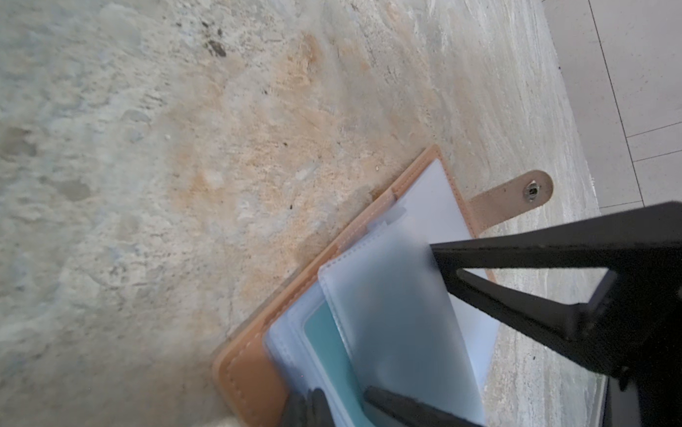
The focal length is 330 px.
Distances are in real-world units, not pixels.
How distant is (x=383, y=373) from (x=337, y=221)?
0.053 m

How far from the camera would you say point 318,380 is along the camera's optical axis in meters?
0.098

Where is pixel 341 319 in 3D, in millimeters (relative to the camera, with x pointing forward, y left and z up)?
(108, 1, -33)

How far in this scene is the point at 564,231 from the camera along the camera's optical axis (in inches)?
4.60

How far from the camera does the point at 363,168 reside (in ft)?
0.484

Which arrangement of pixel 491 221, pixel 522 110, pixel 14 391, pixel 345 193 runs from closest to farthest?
pixel 14 391 < pixel 345 193 < pixel 491 221 < pixel 522 110

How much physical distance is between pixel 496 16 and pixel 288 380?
381 mm

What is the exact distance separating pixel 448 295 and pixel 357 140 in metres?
0.078

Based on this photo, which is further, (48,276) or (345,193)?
(345,193)

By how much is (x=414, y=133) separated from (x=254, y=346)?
138 millimetres

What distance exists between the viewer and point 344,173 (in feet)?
0.452

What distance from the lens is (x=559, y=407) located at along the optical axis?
0.276 m

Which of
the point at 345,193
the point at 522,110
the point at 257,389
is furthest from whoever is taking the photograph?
the point at 522,110

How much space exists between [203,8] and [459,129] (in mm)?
178

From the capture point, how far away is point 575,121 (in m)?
0.606

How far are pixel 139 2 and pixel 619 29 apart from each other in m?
0.689

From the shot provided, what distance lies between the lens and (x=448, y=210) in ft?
0.596

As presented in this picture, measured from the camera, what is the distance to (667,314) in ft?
0.374

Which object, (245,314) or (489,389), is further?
(489,389)

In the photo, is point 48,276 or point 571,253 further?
point 571,253

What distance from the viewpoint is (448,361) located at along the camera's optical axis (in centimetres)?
14.3

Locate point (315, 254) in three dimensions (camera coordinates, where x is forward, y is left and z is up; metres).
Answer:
(0.118, 0.010, -0.014)

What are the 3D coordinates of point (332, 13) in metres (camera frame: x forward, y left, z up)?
(0.152, 0.005, 0.085)
